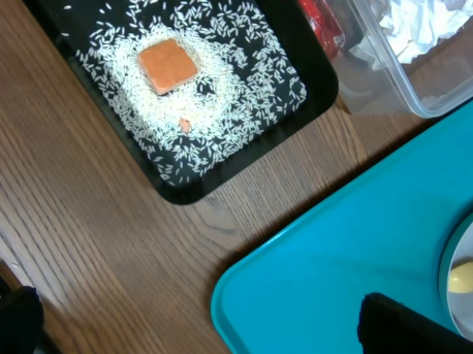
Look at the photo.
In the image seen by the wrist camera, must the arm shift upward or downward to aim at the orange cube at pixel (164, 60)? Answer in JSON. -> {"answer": "up"}
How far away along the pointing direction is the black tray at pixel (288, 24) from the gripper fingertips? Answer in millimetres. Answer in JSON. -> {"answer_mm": 265}
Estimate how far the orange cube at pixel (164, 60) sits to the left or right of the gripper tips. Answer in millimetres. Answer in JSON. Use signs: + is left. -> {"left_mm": 31}
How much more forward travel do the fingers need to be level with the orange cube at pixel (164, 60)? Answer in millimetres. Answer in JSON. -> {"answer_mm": 228}
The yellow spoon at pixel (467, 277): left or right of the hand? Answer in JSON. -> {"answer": "right"}
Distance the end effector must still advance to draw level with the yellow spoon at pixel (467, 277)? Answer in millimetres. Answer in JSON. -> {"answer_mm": 224}
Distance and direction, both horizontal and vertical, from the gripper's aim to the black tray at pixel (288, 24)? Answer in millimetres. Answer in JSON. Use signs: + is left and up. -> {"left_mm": -78, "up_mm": 72}
